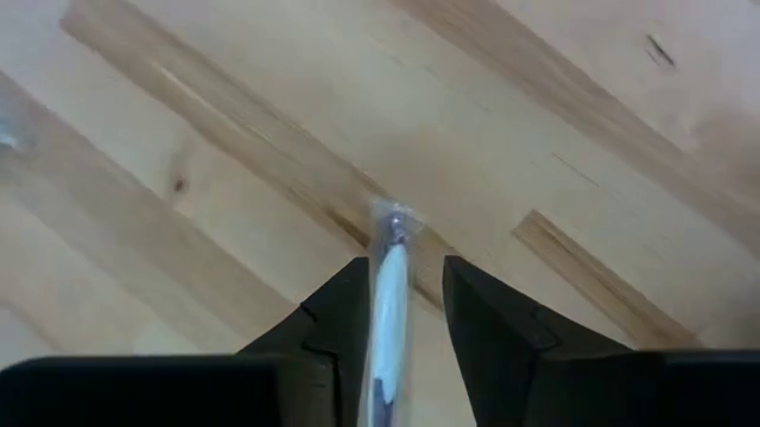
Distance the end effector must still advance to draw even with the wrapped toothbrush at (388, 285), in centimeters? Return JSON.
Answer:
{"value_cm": 2.7}
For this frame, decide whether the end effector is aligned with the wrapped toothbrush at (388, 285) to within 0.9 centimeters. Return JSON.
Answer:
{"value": false}
